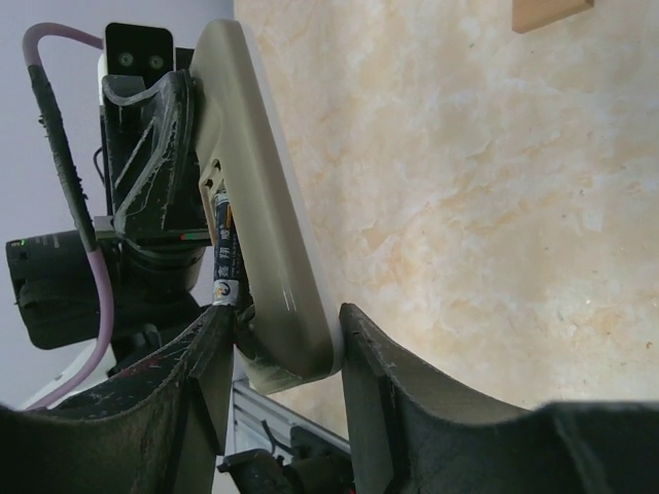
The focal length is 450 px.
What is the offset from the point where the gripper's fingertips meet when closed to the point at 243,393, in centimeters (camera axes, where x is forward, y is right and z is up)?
(60.8, -13.4, -23.1)

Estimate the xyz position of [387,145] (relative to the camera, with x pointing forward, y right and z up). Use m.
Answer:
(0.463, 0.059, 0.104)

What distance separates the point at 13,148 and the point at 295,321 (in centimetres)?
67.0

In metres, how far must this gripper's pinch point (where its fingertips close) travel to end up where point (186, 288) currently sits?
0.19

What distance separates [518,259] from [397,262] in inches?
5.06

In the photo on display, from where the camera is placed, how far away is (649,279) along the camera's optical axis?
286 mm

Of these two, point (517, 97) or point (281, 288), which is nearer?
point (281, 288)

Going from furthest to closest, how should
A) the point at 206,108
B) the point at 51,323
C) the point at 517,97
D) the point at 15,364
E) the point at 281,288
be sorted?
the point at 15,364 > the point at 517,97 > the point at 51,323 > the point at 206,108 > the point at 281,288

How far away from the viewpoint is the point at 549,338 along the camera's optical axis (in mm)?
337

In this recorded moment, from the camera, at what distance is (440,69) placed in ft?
1.33

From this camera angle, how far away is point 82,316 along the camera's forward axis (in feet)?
0.90

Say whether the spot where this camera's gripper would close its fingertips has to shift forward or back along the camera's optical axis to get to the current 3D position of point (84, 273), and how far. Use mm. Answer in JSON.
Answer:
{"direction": "forward", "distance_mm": 114}

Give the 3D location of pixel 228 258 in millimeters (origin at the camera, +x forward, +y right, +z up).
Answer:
(142, -33, -4)

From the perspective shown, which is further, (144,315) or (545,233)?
(545,233)

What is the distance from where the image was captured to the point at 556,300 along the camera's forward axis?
332mm

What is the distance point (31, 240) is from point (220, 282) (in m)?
0.19

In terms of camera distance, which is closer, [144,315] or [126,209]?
[126,209]

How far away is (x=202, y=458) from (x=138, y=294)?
23.1cm

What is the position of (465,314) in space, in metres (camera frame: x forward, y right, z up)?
(0.394, 0.117, -0.058)

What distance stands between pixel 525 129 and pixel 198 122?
27.2 centimetres

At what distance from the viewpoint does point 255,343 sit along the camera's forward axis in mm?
131

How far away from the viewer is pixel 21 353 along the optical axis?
1.967 ft

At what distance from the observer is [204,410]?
9.1 cm

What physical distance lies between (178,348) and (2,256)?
65.0 centimetres

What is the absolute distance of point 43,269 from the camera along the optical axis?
24.9cm

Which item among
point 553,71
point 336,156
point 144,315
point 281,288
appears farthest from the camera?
point 336,156

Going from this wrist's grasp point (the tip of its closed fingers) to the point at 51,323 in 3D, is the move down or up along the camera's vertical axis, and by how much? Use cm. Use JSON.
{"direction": "down", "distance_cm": 2.6}
